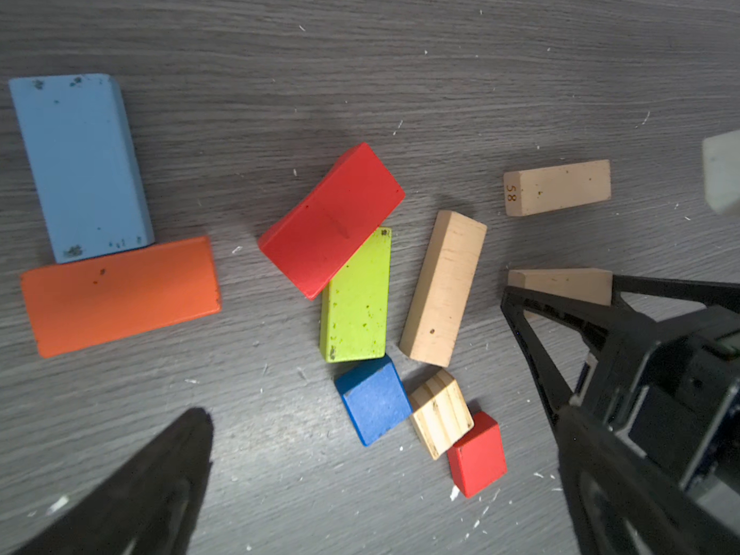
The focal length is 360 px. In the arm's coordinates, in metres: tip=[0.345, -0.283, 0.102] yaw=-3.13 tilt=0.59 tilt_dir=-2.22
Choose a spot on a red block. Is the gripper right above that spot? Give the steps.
Red block: at (316, 238)
Going straight down, the gripper lands at: (308, 334)
Error right in the picture ~ -0.002 m
Error up in the picture ~ 0.046 m
Picture right, in the arm's axes = (cos(yaw), sin(yaw)) = (cos(-3.13), sin(-3.13)) = (-1.000, -0.012)
Picture up, in the arm's axes = (-sin(yaw), cos(yaw)) = (0.012, -1.000)
Move = error right * picture right + error up * picture up = -0.002 * (-1.000, -0.012) + 0.046 * (0.012, -1.000) = (0.003, -0.046) m
New position = tip + move = (0.345, -0.283) + (0.003, -0.046) = (0.348, -0.329) m
Length of the move = sqrt(0.003**2 + (-0.046)**2) = 0.046 m
Lined up (within 0.02 m)? 0.046 >= 0.02, so no
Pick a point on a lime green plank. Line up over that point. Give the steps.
Lime green plank: at (355, 296)
Going straight down, the gripper lands at: (308, 334)
Error right in the picture ~ 0.019 m
Error up in the picture ~ 0.019 m
Picture right, in the arm's axes = (cos(yaw), sin(yaw)) = (cos(-3.13), sin(-3.13)) = (-1.000, -0.012)
Picture up, in the arm's axes = (-sin(yaw), cos(yaw)) = (0.012, -1.000)
Move = error right * picture right + error up * picture up = 0.019 * (-1.000, -0.012) + 0.019 * (0.012, -1.000) = (-0.019, -0.019) m
New position = tip + move = (0.345, -0.283) + (-0.019, -0.019) = (0.326, -0.302) m
Length of the move = sqrt((-0.019)**2 + (-0.019)**2) = 0.027 m
Lined up already (within 0.02 m)? 0.027 >= 0.02, so no
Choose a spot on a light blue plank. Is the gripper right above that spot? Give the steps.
Light blue plank: at (71, 114)
Going straight down, the gripper lands at: (308, 334)
Error right in the picture ~ -0.087 m
Error up in the picture ~ 0.088 m
Picture right, in the arm's axes = (cos(yaw), sin(yaw)) = (cos(-3.13), sin(-3.13)) = (-1.000, -0.012)
Picture up, in the arm's axes = (-sin(yaw), cos(yaw)) = (0.012, -1.000)
Move = error right * picture right + error up * picture up = -0.087 * (-1.000, -0.012) + 0.088 * (0.012, -1.000) = (0.088, -0.087) m
New position = tip + move = (0.345, -0.283) + (0.088, -0.087) = (0.433, -0.370) m
Length of the move = sqrt(0.088**2 + (-0.087)**2) = 0.124 m
Lined up (within 0.02 m)? 0.124 >= 0.02, so no
